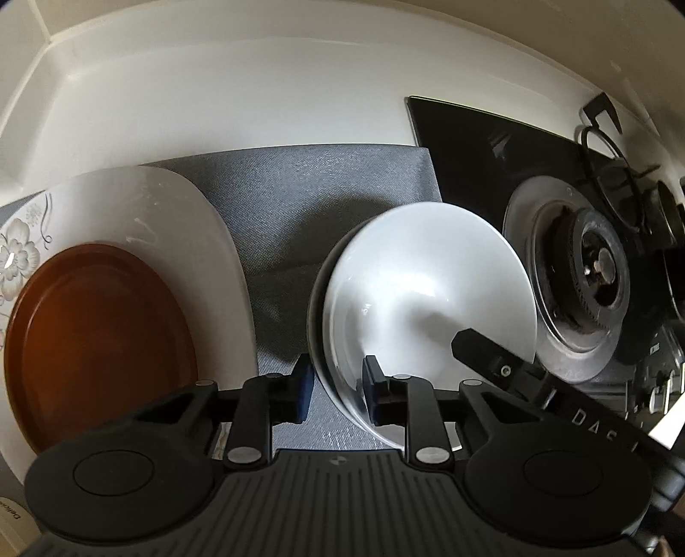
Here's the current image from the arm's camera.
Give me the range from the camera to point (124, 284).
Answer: 16.2 cm
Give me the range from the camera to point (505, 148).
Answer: 26.1 cm
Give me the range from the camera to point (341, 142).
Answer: 22.5 cm
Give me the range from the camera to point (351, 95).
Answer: 23.7 cm
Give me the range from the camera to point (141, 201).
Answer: 16.0 cm
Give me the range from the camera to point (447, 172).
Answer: 23.7 cm
